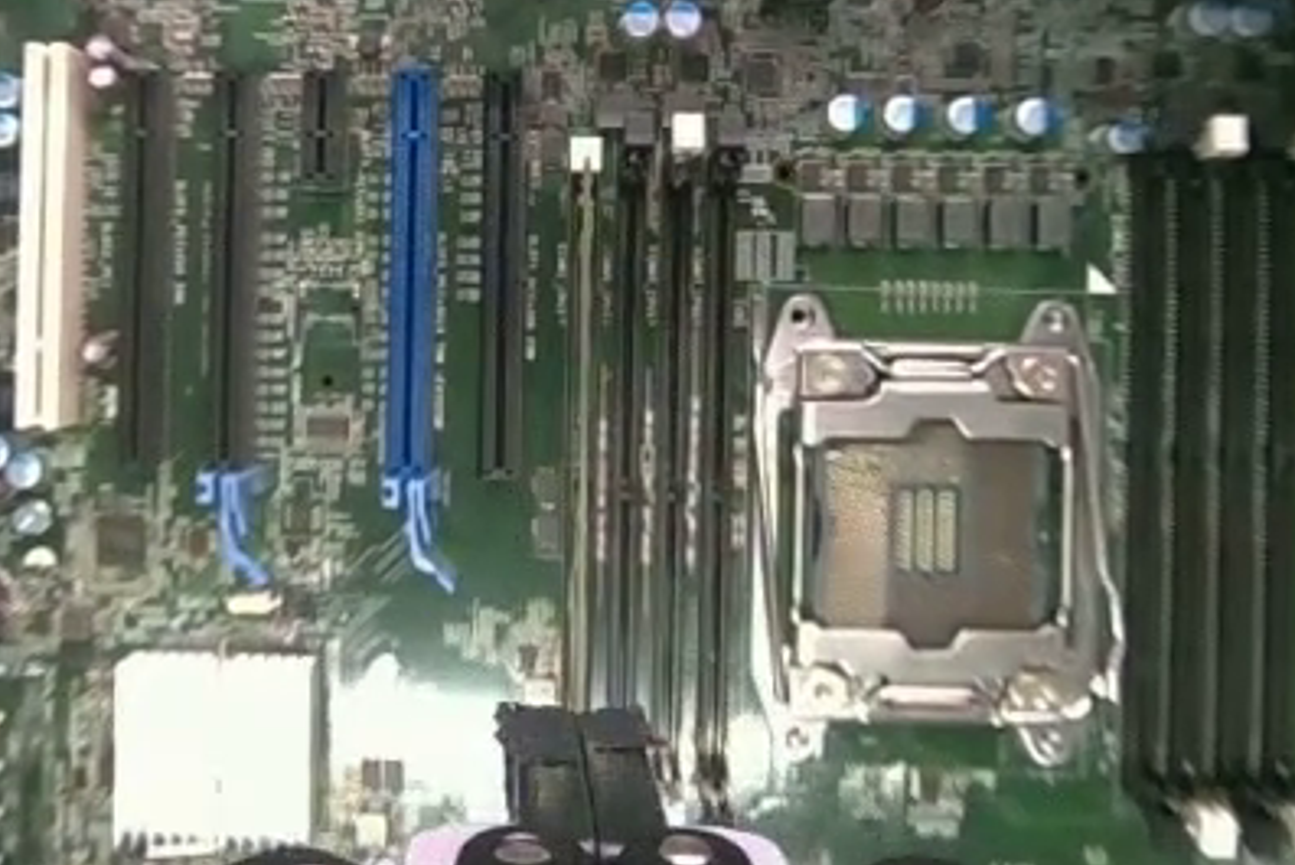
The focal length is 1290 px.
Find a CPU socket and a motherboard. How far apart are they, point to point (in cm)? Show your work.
CPU socket: at (931, 566), depth ≈ 28.4 cm
Motherboard: at (771, 337), depth ≈ 28.9 cm
Offset across the image ≈ 6.1 cm
Depth offset = 28.9 - 28.4 = 0.5 cm
Total distance = sqrt(offset across the image^2 + depth offset^2) = sqrt(6.1^2 + 0.5^2) = 6.1 cm
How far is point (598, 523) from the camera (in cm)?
28.9
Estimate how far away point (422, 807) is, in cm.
29.0
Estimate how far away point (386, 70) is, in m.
0.295
